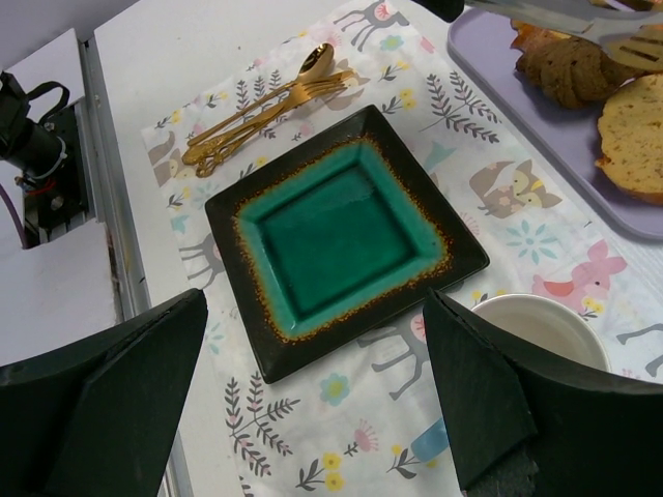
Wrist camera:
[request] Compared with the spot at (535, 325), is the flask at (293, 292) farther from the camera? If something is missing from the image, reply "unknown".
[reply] unknown
[request] Distance of the plate at (347, 232) from the lens? In metres, please. If something is missing from the image, reply "unknown".
[reply] approximately 0.380 m
[request] Which is at a greater distance from the camera, the spot at (83, 371) or the spot at (10, 249)?
[reply] the spot at (10, 249)
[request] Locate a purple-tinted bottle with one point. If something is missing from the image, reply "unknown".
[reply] unknown
[request] What depth does the camera see the spot at (384, 55) at? In metres, please.
[reply] approximately 0.456 m
